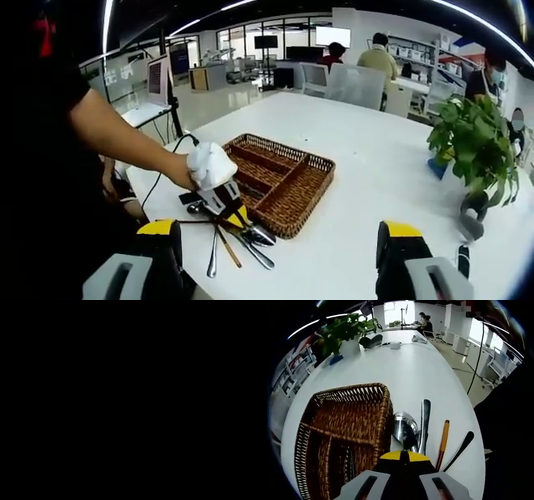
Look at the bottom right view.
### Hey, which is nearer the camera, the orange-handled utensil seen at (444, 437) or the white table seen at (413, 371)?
In the depth comparison of the orange-handled utensil seen at (444, 437) and the white table seen at (413, 371), the closer one is the orange-handled utensil.

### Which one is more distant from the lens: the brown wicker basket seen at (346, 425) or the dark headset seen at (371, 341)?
Of the pair the brown wicker basket seen at (346, 425) and the dark headset seen at (371, 341), the one farther out is the dark headset.

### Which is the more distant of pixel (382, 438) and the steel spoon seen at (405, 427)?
Of pixel (382, 438) and the steel spoon seen at (405, 427), the one sitting further away is the steel spoon seen at (405, 427).

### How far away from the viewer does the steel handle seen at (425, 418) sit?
Seen from the camera, the steel handle seen at (425, 418) lies at a depth of 16.0 cm.

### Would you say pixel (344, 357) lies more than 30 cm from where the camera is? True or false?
true

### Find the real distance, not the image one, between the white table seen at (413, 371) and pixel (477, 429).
The white table seen at (413, 371) and pixel (477, 429) are 24.0 cm apart.

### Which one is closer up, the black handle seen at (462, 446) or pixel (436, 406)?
The nearer to the camera, of the black handle seen at (462, 446) and pixel (436, 406), is the black handle seen at (462, 446).

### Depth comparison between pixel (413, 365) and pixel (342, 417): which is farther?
Ranking pixel (413, 365) and pixel (342, 417) by depth, the farther comes out as pixel (413, 365).

